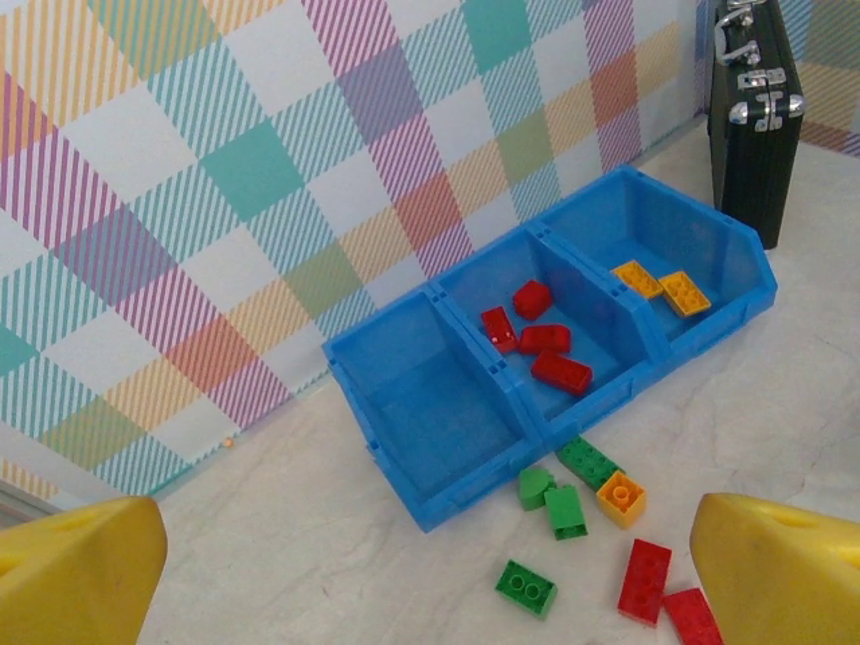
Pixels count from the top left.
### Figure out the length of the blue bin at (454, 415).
460 mm

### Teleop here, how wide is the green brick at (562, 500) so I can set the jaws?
31 mm

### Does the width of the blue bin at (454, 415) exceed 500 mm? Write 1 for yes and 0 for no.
0

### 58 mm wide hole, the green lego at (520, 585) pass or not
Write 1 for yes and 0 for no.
1

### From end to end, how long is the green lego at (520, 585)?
51 mm

